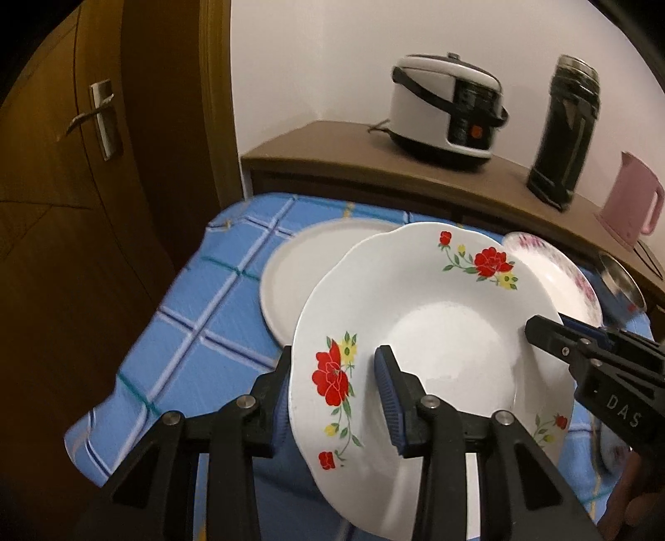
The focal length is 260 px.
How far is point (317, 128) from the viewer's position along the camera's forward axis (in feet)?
1.786

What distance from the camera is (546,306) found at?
0.128 metres

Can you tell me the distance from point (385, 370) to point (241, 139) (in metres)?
0.426

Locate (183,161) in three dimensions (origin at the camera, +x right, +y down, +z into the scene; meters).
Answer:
(-0.240, -0.197, 0.316)

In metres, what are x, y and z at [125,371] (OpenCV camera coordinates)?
(-0.177, 0.071, 0.153)

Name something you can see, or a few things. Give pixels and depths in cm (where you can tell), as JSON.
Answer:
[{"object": "pink-flowered plate", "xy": [557, 275]}, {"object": "door", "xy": [62, 208]}, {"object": "plain grey plate", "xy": [299, 271], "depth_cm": 24.5}, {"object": "blue checked tablecloth", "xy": [187, 333], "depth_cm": 18.8}]

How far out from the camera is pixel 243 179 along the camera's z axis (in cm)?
40.8

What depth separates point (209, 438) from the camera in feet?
0.205

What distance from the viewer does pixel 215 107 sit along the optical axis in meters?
0.265

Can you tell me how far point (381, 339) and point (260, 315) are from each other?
0.116 meters

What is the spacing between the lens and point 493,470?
4.9 centimetres

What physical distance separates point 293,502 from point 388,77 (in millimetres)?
818

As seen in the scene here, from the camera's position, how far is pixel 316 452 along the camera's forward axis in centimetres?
8.2

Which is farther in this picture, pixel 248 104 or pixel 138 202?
pixel 138 202

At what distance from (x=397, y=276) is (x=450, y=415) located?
0.082 metres

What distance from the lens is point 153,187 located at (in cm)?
36.8

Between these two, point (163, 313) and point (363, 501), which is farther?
point (163, 313)

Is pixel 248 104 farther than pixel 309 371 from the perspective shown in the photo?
Yes
